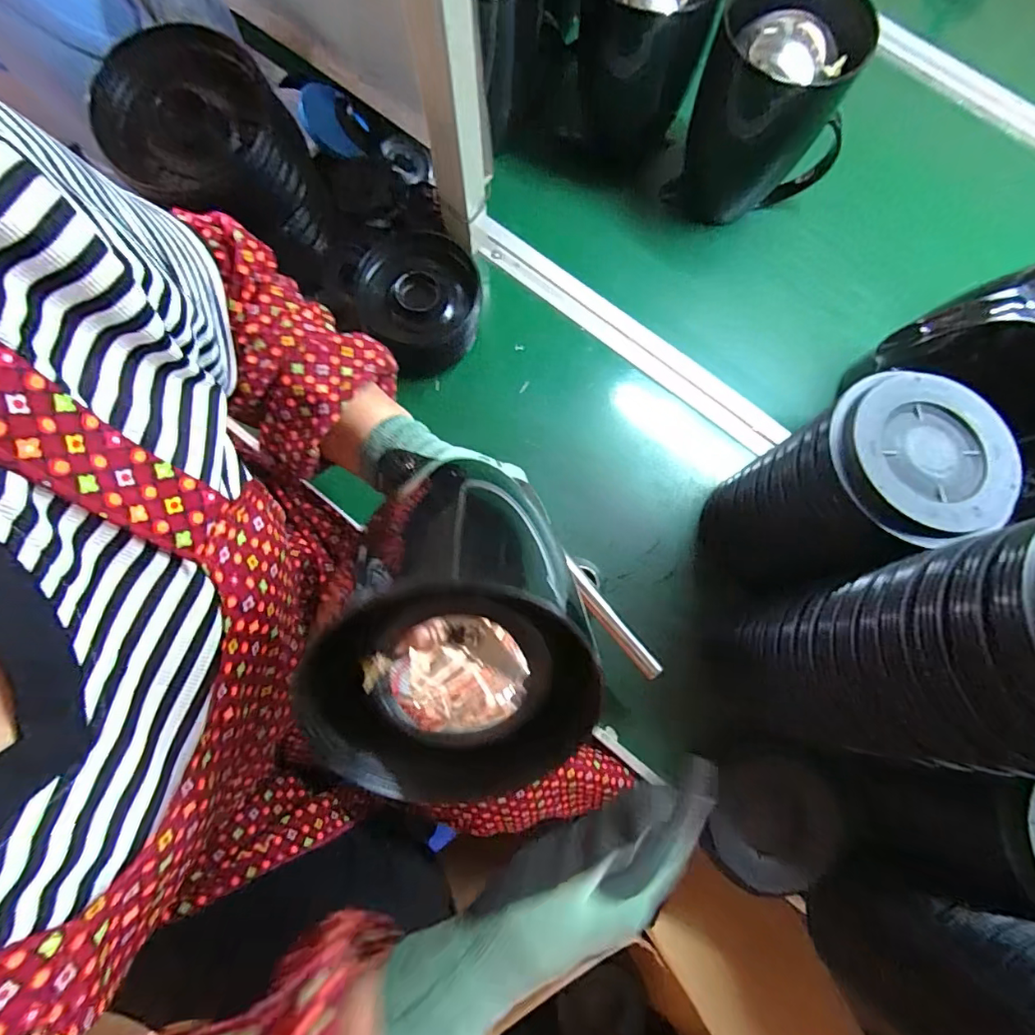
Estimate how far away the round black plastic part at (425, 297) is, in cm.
53.9
